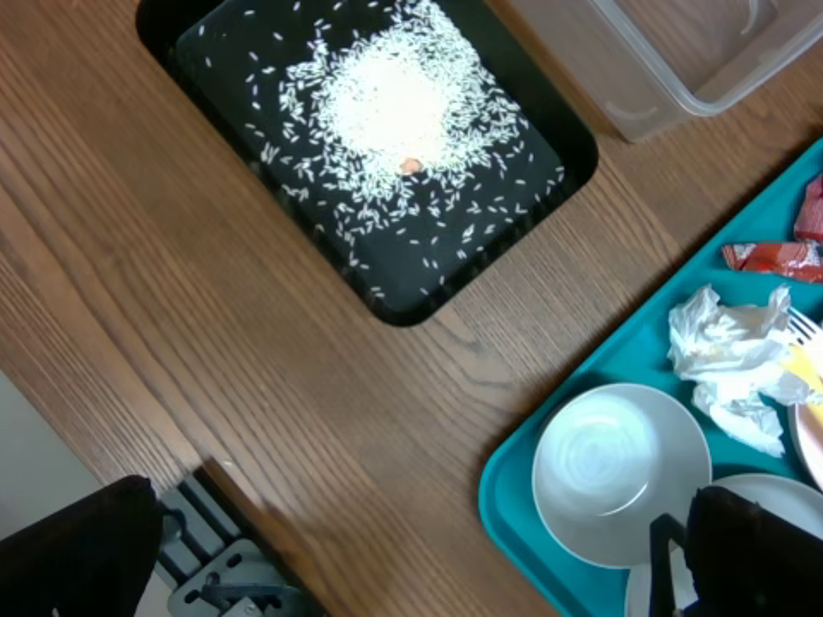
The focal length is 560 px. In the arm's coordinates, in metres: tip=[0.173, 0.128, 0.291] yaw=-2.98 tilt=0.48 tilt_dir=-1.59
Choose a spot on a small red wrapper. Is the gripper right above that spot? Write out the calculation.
Small red wrapper: pixel (791, 259)
Spot straight below the gripper: (382, 363)
Offset right in the picture ≈ 0.288 m
Offset up in the picture ≈ 0.078 m
Picture right, in the arm's axes = (cos(yaw), sin(yaw)) = (cos(-2.98), sin(-2.98)) = (-0.987, -0.161)
Picture up, in the arm's axes = (-sin(yaw), cos(yaw)) = (0.161, -0.987)
Move = offset right · picture right + offset up · picture up = 0.288 · (-0.987, -0.161) + 0.078 · (0.161, -0.987) = (-0.272, -0.123) m
Target = tip + move = (0.173, 0.128) + (-0.272, -0.123) = (-0.099, 0.005) m
Distance to move = √((-0.272)² + (-0.123)²) = 0.299 m
Lined up (within 0.02 m)? 0.299 ≥ 0.02, so no
